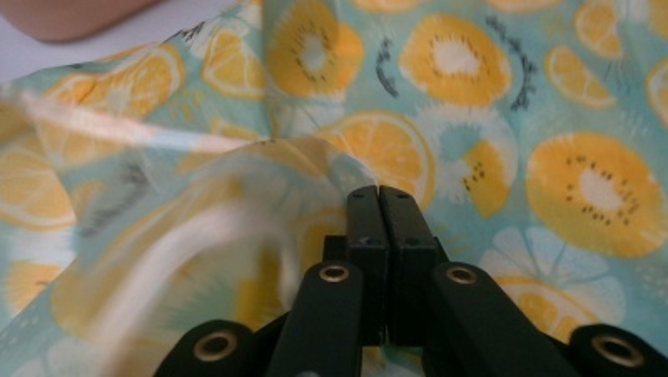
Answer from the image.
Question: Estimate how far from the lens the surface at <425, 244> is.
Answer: 7.8 cm.

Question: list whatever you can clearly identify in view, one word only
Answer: Gripper

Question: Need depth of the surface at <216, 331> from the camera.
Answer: 6.3 cm.

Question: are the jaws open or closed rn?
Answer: The gripper is closed.

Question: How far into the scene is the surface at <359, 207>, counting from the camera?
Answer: 9.5 cm.

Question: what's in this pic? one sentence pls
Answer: A black gripper is over a wrinkled teal sheet of material printed with yellow and orange fruit slices, with a blurry whitish band on the left and a pinkish-tan object in the top left corner.

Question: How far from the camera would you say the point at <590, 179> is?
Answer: 13.5 cm.

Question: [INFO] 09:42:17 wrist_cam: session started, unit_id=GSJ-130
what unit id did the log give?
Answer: The unit id in the log is GSJ-130.

